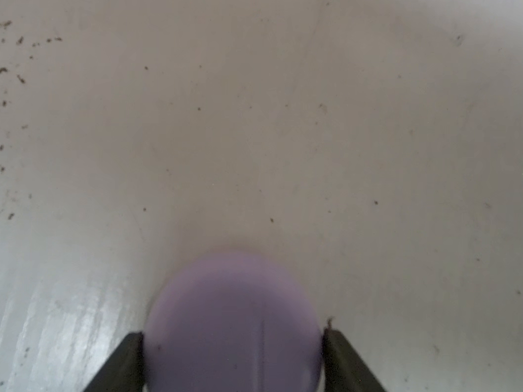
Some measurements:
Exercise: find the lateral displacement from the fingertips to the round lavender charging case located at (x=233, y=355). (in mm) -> Right: 1 millimeter.
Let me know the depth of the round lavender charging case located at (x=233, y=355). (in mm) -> 85 millimeters.
